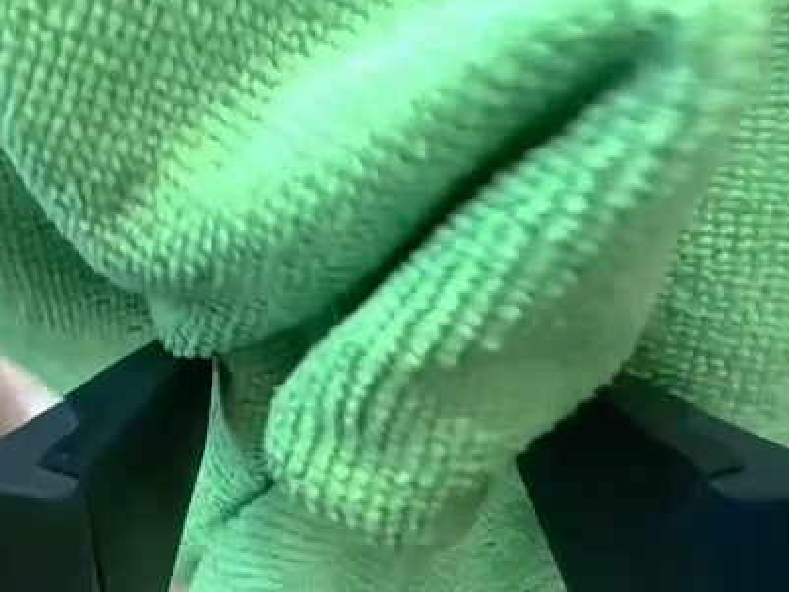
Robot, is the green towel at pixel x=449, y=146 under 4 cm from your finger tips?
No.
